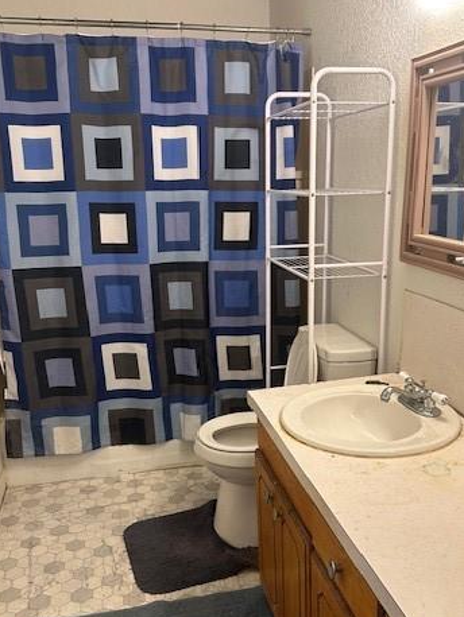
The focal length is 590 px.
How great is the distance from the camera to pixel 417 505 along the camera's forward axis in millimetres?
1184

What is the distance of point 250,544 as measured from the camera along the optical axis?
2279 millimetres

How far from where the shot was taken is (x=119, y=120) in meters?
2.59

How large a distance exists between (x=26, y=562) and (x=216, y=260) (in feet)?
4.88

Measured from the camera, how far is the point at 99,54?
99.7 inches

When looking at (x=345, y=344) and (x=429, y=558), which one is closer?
(x=429, y=558)

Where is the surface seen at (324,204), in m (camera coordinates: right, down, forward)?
(0.40, -0.45, 2.56)

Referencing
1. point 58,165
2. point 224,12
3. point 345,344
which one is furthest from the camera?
point 224,12

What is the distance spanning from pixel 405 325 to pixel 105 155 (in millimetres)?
1489

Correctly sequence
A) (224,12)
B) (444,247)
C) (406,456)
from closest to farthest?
(406,456) < (444,247) < (224,12)

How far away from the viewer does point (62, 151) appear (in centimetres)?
257

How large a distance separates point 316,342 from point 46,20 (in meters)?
1.68

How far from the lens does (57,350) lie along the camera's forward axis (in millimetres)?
2752

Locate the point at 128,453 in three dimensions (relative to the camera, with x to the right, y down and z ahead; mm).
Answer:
(-518, 731, 2986)

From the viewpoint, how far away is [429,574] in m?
0.98

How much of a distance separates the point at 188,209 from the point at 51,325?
2.65 feet

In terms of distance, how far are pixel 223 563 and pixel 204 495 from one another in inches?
22.1

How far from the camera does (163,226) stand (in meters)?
2.71

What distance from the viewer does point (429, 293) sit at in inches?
69.7

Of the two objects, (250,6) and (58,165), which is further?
(250,6)

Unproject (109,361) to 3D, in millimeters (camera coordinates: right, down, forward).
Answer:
(-575, 253, 2822)

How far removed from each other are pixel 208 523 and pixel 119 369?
0.83 m
